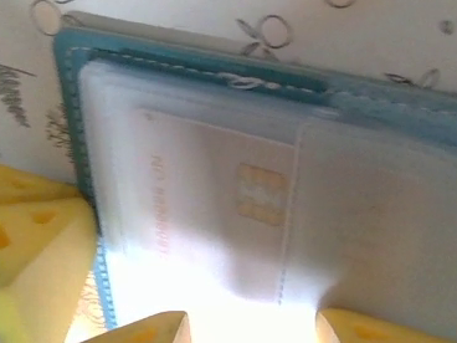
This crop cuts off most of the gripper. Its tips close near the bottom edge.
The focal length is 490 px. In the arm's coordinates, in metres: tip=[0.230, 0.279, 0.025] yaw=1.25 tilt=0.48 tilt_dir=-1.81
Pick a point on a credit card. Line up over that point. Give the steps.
Credit card: pixel (210, 196)
Going straight down, the gripper lands at: (277, 297)
Gap right in the picture: about -0.015 m
Gap up in the picture: about 0.020 m
Picture right, in the arm's axes = (cos(yaw), sin(yaw)) = (cos(1.25), sin(1.25)) = (0.315, 0.949)
Picture up, in the arm's axes = (-sin(yaw), cos(yaw)) = (-0.949, 0.315)
Move = gap right * picture right + gap up * picture up = -0.015 * (0.315, 0.949) + 0.020 * (-0.949, 0.315) = (-0.024, -0.008) m
Target = tip + move = (0.230, 0.279) + (-0.024, -0.008) = (0.206, 0.271) m
Distance to move = sqrt((-0.024)^2 + (-0.008)^2) = 0.025 m
Already lined up (within 0.02 m)? 0.025 >= 0.02, so no
